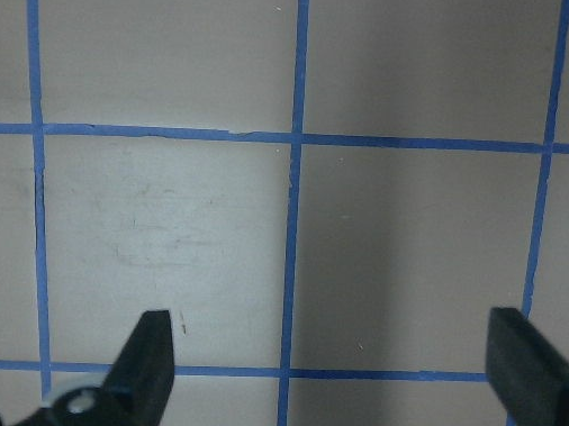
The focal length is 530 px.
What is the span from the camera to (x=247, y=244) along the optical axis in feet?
1.651

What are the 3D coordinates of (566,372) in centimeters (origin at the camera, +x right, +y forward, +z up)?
(5.9, 11.0, -3.3)

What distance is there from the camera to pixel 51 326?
518 mm

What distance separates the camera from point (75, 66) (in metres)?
0.465

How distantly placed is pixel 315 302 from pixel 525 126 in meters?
0.259

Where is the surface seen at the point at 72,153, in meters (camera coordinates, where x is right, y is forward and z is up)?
(-0.194, 0.482, 0.055)

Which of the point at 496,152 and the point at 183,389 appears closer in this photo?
the point at 496,152

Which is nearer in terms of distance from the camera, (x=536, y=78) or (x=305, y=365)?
(x=536, y=78)

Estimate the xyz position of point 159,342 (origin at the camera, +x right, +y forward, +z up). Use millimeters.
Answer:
(-31, 132, -32)

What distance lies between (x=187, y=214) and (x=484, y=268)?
291 mm

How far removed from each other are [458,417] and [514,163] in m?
0.266

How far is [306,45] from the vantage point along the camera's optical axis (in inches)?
18.26

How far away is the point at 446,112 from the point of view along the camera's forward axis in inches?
18.87

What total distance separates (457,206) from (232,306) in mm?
237

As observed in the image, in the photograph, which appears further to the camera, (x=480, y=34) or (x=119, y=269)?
(x=119, y=269)

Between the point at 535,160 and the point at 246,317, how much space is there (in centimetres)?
31.4

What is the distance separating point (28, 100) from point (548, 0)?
0.474 meters

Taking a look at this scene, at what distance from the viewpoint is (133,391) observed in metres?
0.113

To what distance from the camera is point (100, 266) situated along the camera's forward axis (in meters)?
0.506

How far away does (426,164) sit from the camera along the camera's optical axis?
1.606 ft

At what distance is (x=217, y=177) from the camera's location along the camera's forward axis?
48.9cm
